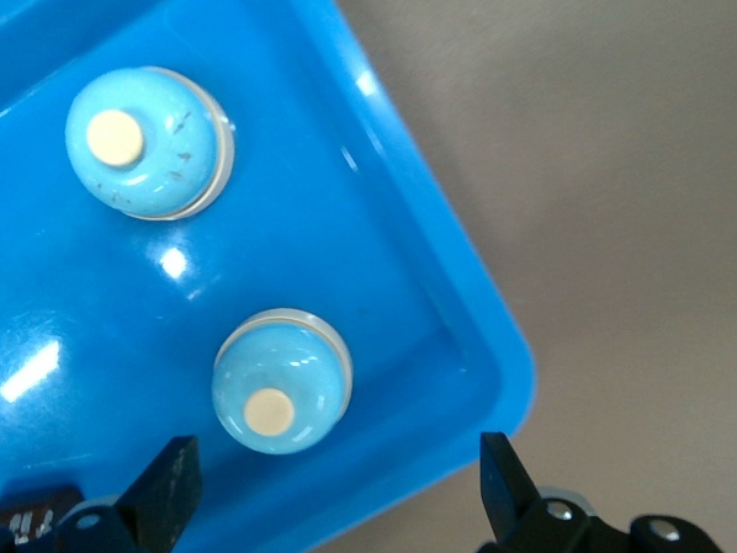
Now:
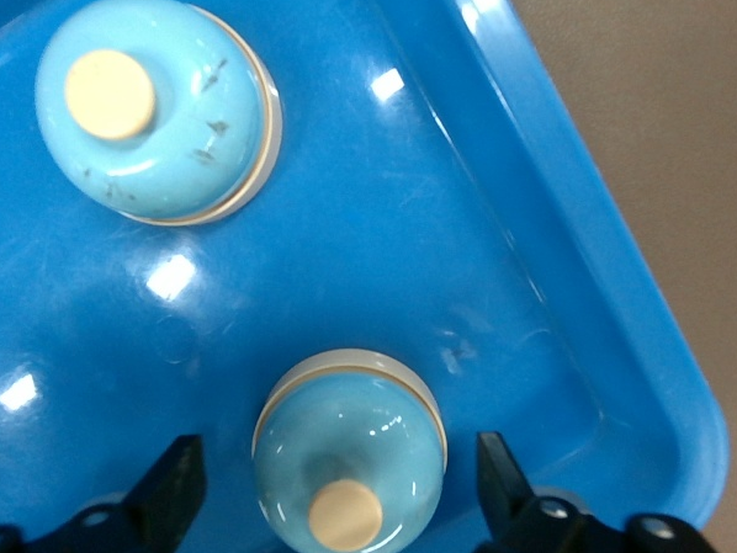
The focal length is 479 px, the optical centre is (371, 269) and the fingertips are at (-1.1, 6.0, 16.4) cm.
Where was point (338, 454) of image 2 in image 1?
[266, 373]
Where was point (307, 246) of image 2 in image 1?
[253, 234]
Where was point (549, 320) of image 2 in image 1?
[425, 288]
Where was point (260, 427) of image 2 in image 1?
[218, 360]
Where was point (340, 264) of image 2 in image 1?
[277, 247]
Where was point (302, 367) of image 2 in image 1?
[249, 320]
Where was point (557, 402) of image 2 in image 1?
[434, 346]
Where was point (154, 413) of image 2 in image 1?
[145, 354]
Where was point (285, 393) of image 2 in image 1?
[235, 337]
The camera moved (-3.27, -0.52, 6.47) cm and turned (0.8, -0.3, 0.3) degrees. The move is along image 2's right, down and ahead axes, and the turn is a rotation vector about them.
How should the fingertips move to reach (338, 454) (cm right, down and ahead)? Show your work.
Match in image 1: (266, 373)
Lens distortion: small
With the camera's turn undone = (266, 373) rotated by (-0.8, 0.3, -0.3) degrees = (269, 380)
Disparity in y = 380 − 454 = -74 px
Pixels from centre = 380 − 269 = 111 px
Depth = (focal length × move down − pixels from centre × move ahead) / disparity = (479 × (-0.52) − 111 × 6.47) / (-74) = (-249.08 − 718.17) / (-74) = -967.25 / (-74) = 13.1 cm
Right of the camera = (x − centre x) × depth / focal length = (338 − 371) × 13.1 / 479 = -0.9 cm
Down from the camera = (y − centre y) × depth / focal length = (454 − 269) × 13.1 / 479 = 5.1 cm
From the fingertips = (right, down, depth) − fingertips = (-0.9, 5.1, 13.1) − (-1.1, 6.0, 16.4) = (0.2, -0.9, -3.3) cm
Would closing now pinch that exact spot? maybe
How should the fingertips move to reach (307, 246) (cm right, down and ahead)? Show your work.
Match in image 1: (253, 234)
Lens distortion: small
With the camera's turn undone = (253, 234) rotated by (-0.8, 0.3, -0.3) degrees = (256, 241)
Disparity in x = 256 − 307 = -51 px
Pixels from centre = 256 − 371 = -115 px
Depth = (focal length × move right − pixels from centre × move ahead) / disparity = (479 × (-3.27) − (-115) × 6.47) / (-51) = (-1566.33 − (-744.05)) / (-51) = -822.28 / (-51) = 16.1 cm
Right of the camera = (x − centre x) × depth / focal length = (307 − 371) × 16.1 / 479 = -2.2 cm
Down from the camera = (y − centre y) × depth / focal length = (246 − 269) × 16.1 / 479 = -0.8 cm
From the fingertips = (right, down, depth) − fingertips = (-2.2, -0.8, 16.1) − (-1.1, 6.0, 16.4) = (-1.1, -6.8, -0.3) cm
Would closing now pinch that exact spot? no
